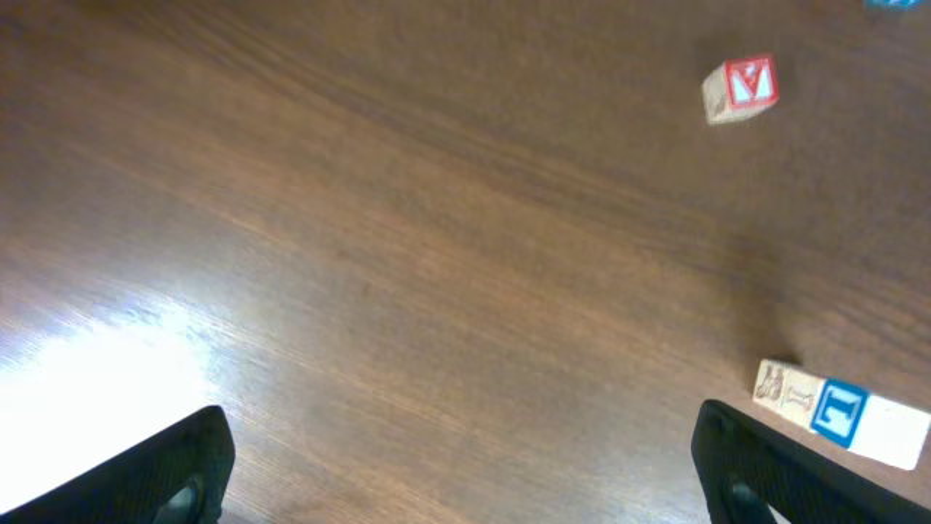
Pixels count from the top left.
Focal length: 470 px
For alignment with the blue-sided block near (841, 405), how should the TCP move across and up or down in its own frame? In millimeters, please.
196 mm right / 102 mm down
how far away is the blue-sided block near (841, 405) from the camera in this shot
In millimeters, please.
244 mm
